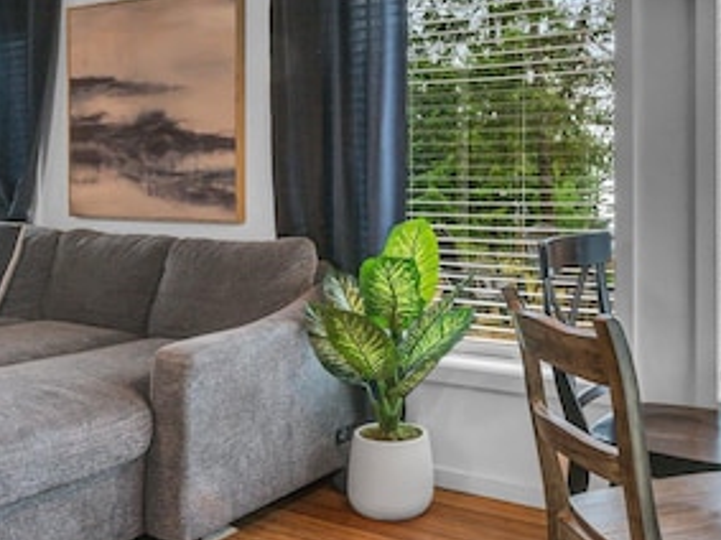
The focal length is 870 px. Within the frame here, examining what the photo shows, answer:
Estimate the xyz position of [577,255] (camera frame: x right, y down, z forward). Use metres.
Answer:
(0.67, -0.05, 2.67)

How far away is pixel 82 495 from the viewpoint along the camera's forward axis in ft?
8.83

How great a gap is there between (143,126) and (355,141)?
1.37 metres

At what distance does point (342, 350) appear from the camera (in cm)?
304

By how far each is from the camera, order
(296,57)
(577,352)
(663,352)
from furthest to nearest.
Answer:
(296,57)
(663,352)
(577,352)

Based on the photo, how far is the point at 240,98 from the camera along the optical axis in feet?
12.9

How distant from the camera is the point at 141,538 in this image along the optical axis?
9.92ft

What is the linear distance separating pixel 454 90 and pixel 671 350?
4.26 ft

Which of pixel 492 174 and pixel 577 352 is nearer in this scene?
pixel 577 352

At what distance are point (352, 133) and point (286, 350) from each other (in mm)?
911

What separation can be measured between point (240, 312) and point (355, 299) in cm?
55

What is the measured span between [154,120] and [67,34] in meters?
0.80

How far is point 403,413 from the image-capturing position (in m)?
3.59

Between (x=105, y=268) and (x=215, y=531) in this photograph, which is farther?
(x=105, y=268)

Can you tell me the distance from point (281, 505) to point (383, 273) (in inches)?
37.8

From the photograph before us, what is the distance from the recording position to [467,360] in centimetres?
345

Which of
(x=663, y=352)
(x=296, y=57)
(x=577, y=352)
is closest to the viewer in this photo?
(x=577, y=352)

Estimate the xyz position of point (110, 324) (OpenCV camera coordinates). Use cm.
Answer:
(-109, 23, 393)

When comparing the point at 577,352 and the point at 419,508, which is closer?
the point at 577,352

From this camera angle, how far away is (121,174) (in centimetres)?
443

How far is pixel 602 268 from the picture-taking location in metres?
2.77

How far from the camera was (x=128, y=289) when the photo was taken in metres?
3.92

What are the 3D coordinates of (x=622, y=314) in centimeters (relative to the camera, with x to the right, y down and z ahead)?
(93, 15, 305)
